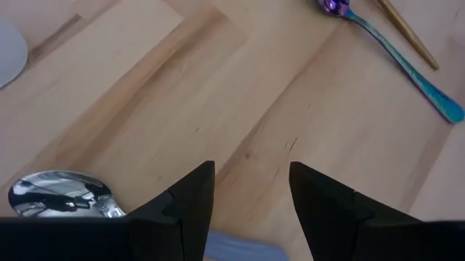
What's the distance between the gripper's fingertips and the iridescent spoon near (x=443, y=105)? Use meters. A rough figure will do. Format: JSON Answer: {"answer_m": 0.21}
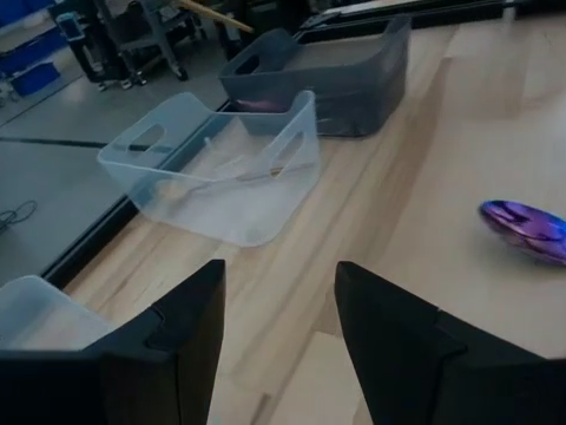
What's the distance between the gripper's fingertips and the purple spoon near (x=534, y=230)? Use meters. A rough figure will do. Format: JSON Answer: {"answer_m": 0.21}
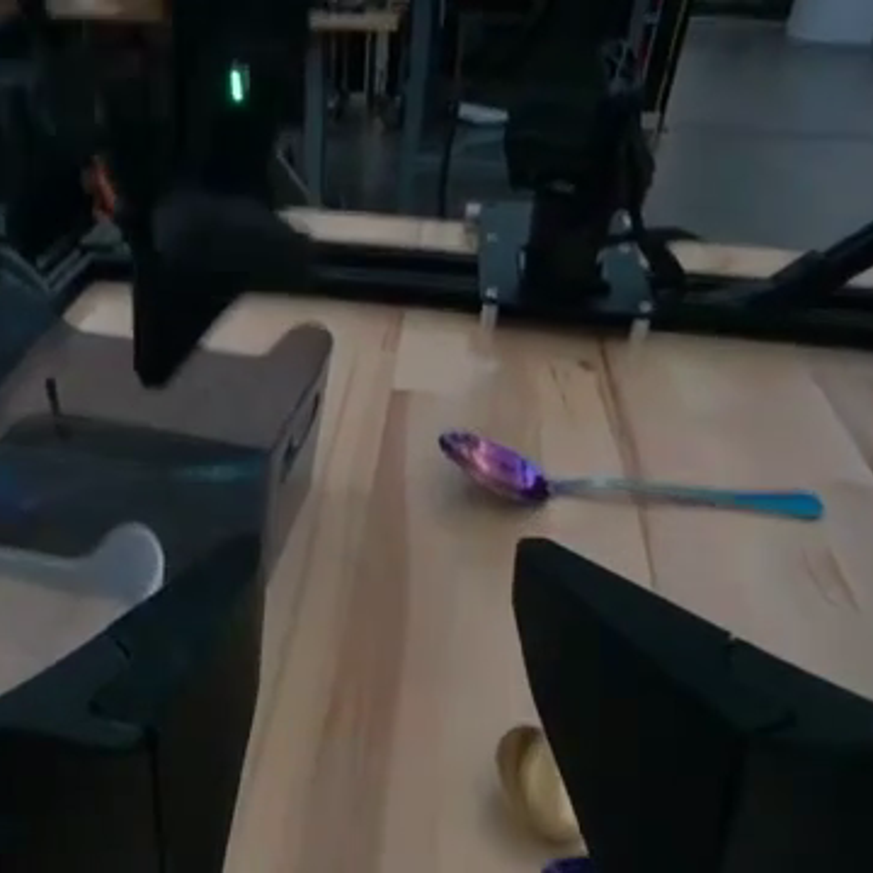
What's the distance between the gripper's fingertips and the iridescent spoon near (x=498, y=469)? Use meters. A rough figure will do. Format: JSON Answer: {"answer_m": 0.31}
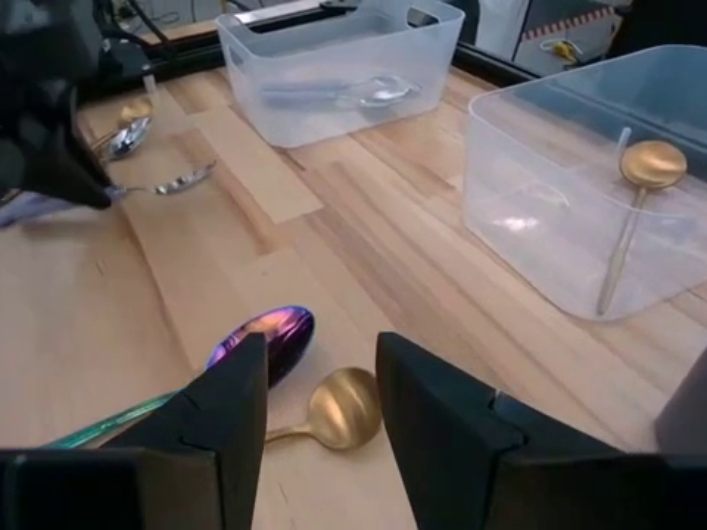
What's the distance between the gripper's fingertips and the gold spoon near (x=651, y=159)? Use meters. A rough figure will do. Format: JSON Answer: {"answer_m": 0.35}
